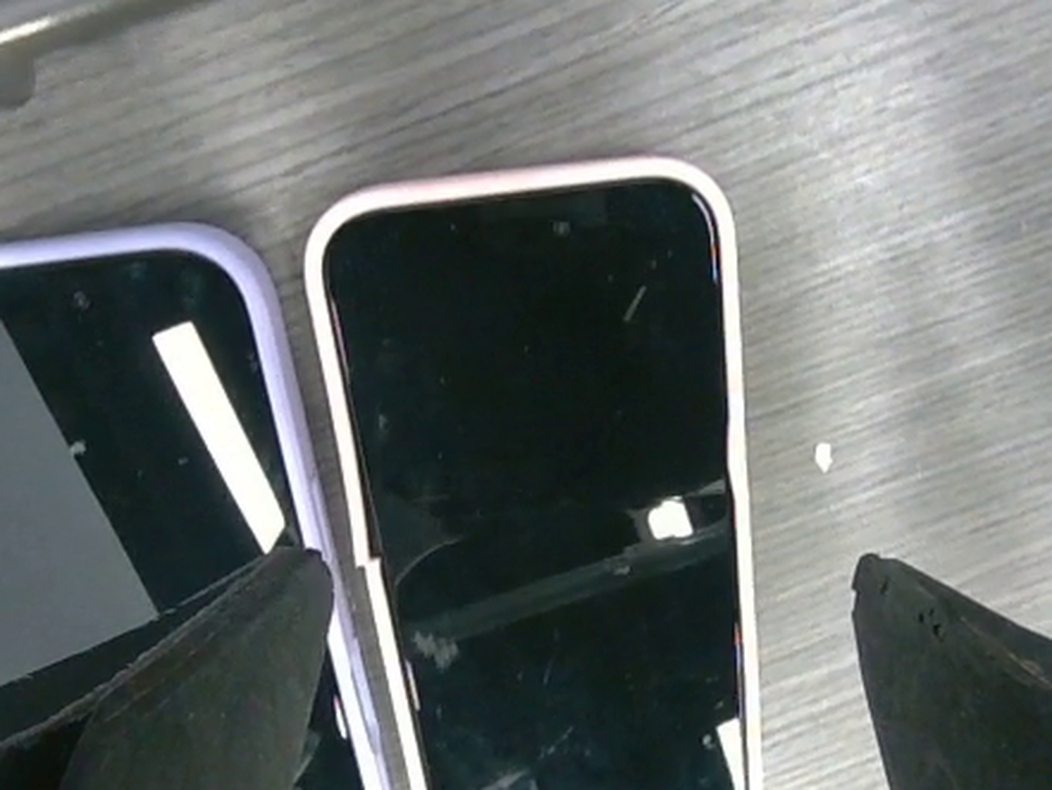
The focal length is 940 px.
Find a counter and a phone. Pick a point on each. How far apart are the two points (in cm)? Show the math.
Counter: pixel (991, 165), depth: about 17.7 cm
Phone: pixel (540, 509), depth: about 17.9 cm
Offset across the image: about 10.8 cm
Depth offset = 17.9 - 17.7 = 0.2 cm
Distance = sqrt(offset across the image^2 + depth offset^2) = sqrt(10.8^2 + 0.2^2) = 10.8 cm
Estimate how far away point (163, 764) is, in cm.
9.0
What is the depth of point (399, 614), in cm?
18.3
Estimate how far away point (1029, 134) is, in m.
0.176
